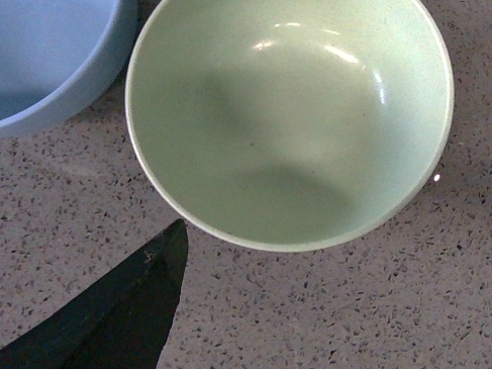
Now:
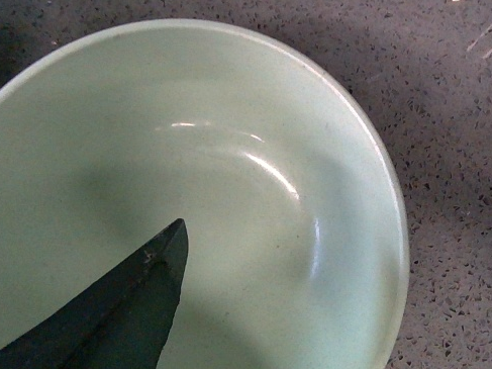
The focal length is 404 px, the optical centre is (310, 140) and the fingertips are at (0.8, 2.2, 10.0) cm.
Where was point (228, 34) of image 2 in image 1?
out of view
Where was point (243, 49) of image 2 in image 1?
out of view
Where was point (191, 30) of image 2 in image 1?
out of view
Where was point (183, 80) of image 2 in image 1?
out of view
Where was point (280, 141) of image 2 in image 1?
[352, 34]
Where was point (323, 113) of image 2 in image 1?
[387, 7]
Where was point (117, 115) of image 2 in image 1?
[231, 23]
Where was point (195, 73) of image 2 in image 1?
out of view
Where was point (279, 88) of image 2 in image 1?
out of view
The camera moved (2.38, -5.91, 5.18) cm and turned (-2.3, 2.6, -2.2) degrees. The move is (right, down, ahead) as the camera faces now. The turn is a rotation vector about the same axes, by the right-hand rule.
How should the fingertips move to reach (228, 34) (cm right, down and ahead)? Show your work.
Match in image 1: out of view, so can't triangulate
Estimated depth ≈ 12.0 cm
Right of the camera = (x − centre x) × depth / focal length = (228 − 310) × 12.0 / 404 = -2.4 cm
Down from the camera = (y − centre y) × depth / focal length = (34 − 140) × 12.0 / 404 = -3.1 cm
From the fingertips = (right, down, depth) − fingertips = (-2.4, -3.1, 12.0) − (0.8, 2.2, 10.0) = (-3.2, -5.3, 2.0) cm
Between the fingers? no
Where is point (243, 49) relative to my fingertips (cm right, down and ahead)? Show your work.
Match in image 1: out of view, so can't triangulate
Estimated depth ≈ 12.3 cm
Right of the camera = (x − centre x) × depth / focal length = (243 − 310) × 12.3 / 404 = -2.0 cm
Down from the camera = (y − centre y) × depth / focal length = (49 − 140) × 12.3 / 404 = -2.8 cm
From the fingertips = (right, down, depth) − fingertips = (-2.0, -2.8, 12.3) − (0.8, 2.2, 10.0) = (-2.8, -5.0, 2.3) cm
Between the fingers? no
